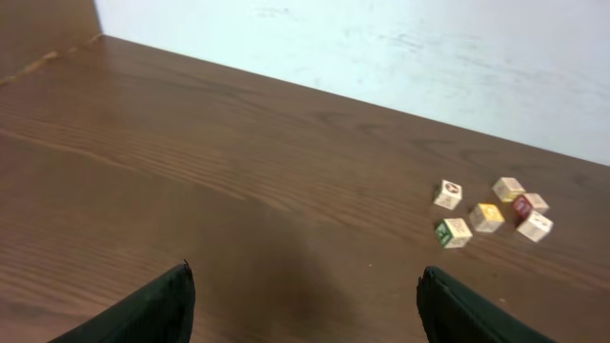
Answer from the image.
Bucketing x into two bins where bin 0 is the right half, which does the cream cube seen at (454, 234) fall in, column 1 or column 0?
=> column 0
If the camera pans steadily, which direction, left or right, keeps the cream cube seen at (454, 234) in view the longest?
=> right
